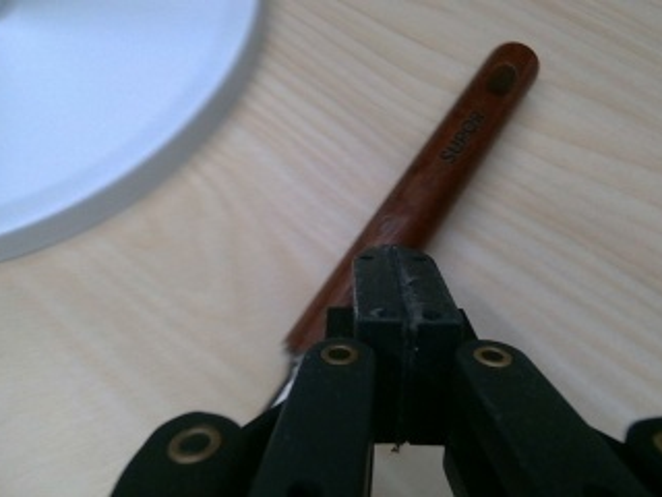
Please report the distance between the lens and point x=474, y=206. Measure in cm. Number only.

14.2

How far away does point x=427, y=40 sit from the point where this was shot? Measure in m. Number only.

0.171

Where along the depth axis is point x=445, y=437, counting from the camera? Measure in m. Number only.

0.075

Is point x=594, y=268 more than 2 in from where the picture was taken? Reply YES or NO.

YES

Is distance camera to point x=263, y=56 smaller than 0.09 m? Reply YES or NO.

NO

